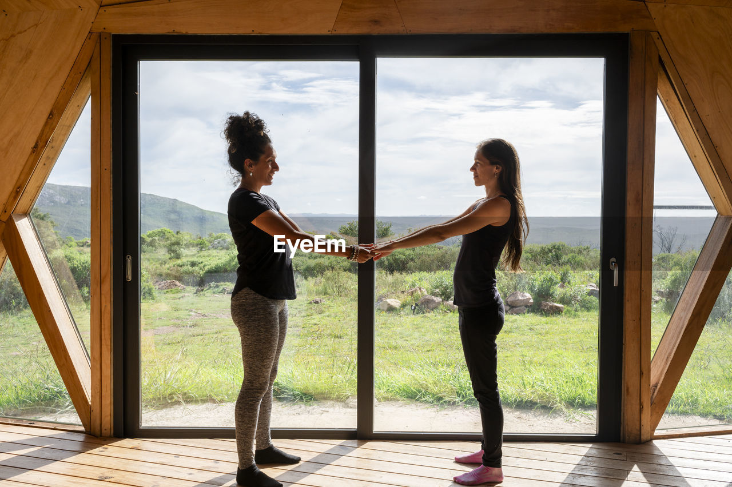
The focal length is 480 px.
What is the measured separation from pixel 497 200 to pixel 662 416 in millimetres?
1899

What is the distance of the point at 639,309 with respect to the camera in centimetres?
282

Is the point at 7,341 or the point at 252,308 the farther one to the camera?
the point at 7,341

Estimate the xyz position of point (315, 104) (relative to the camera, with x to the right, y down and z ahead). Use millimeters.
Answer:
(-307, -850, 2912)

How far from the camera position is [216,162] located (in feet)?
9.61

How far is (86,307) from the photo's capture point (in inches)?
118

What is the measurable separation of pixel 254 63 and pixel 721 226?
3.02 m

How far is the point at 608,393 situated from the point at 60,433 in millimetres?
3365

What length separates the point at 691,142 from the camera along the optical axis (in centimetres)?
286

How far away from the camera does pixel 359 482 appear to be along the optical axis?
236 centimetres

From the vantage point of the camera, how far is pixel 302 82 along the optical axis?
115 inches

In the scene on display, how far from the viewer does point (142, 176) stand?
2.94 meters

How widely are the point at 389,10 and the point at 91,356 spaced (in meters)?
2.73

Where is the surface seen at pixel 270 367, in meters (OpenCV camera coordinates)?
(-0.46, 0.60, 2.29)

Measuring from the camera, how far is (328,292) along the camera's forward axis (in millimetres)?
2934

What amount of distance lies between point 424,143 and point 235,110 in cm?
118

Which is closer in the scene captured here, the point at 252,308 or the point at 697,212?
the point at 252,308

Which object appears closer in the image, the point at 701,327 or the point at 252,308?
the point at 252,308

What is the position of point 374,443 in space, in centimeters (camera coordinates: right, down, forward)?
(5, 120, 285)

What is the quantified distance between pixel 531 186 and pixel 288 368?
1.86 meters

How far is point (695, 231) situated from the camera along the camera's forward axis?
9.61 feet
